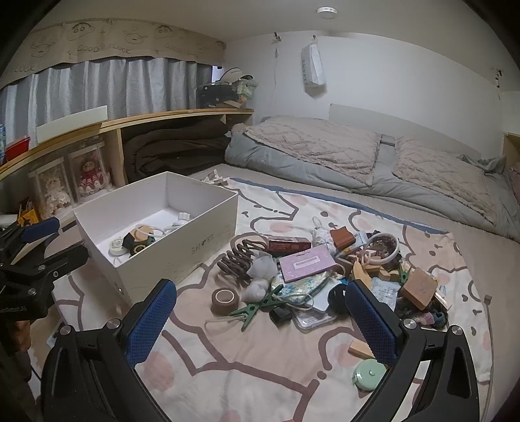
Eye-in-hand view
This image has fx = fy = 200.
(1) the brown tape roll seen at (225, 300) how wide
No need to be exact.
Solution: 0.04 meters.
